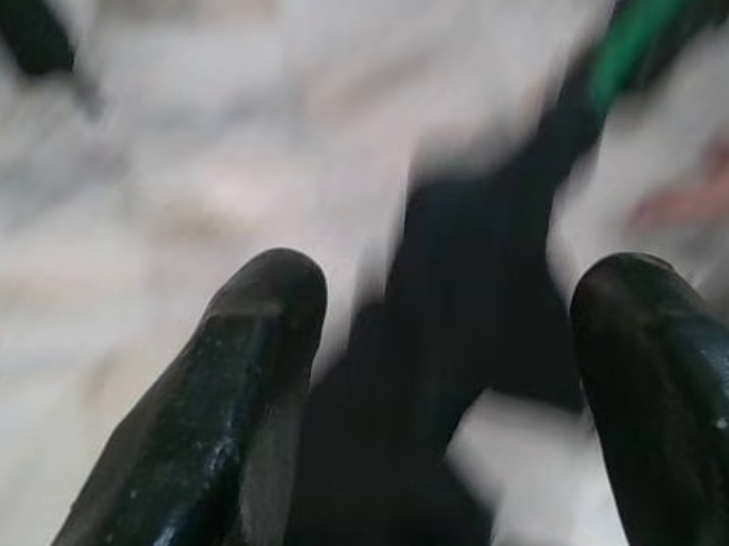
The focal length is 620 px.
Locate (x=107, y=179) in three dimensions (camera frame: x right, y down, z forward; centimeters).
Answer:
(-39.2, -14.4, 96.4)

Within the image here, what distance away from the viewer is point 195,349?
0.223ft

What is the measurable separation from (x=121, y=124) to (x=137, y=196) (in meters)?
0.138

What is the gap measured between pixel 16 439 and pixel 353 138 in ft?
2.078

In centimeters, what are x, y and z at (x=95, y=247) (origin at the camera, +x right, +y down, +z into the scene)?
(-39.3, -3.9, 92.5)

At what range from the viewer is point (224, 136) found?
980 mm

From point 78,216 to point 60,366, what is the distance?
8.87 inches

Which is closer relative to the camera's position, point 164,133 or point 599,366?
point 599,366

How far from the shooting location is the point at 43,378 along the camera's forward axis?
2.854 feet

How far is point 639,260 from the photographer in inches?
3.51

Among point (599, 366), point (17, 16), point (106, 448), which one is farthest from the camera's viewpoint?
point (17, 16)

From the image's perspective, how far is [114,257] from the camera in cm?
91.7

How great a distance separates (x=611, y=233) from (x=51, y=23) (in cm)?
84.2

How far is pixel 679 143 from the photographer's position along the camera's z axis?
0.948m

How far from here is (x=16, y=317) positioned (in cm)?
89.8

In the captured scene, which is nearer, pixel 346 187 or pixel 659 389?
pixel 659 389

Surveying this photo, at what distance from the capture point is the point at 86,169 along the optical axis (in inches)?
38.29

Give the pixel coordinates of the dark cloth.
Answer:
(429, 398)
